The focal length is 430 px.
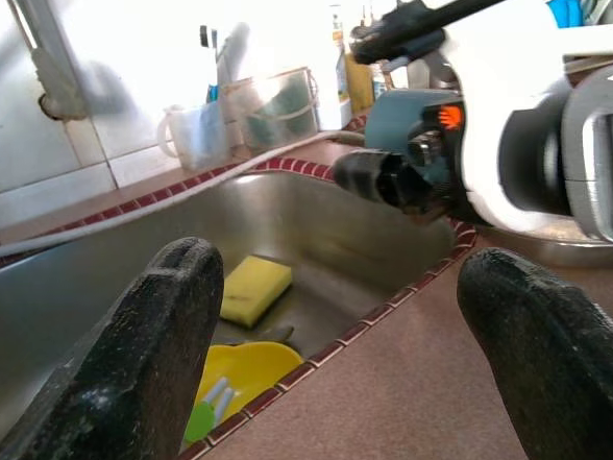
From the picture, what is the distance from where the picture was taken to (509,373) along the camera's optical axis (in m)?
0.081

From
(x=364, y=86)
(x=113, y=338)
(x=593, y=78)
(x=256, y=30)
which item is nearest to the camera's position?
(x=113, y=338)

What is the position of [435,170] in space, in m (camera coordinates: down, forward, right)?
(-0.027, 0.193, 0.059)

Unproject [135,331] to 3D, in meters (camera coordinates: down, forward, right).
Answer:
(0.015, 0.064, -0.026)

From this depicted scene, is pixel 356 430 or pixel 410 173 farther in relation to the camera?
pixel 410 173

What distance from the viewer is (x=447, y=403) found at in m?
0.176

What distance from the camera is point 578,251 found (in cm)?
25.0

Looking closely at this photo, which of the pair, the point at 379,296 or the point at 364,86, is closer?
the point at 379,296

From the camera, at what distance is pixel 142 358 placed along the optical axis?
0.199ft

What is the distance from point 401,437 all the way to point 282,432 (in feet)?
0.162

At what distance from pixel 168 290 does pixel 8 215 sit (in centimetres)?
48.4

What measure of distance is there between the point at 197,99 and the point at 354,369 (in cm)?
40.7

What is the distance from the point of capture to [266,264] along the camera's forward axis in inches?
21.48

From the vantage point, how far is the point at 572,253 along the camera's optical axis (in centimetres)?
25.1

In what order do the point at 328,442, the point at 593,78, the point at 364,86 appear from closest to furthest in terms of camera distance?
the point at 593,78, the point at 328,442, the point at 364,86

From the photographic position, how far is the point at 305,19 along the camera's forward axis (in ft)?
1.804

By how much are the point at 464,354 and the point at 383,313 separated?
2.01 inches

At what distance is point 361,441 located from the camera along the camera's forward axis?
0.167 m

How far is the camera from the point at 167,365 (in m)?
0.068

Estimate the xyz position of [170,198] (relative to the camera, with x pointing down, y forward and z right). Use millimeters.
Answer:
(-35, 471, -152)

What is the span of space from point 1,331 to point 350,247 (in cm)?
35.0

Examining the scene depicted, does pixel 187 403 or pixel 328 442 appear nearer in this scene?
pixel 187 403

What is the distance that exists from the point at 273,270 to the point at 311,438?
36.9cm
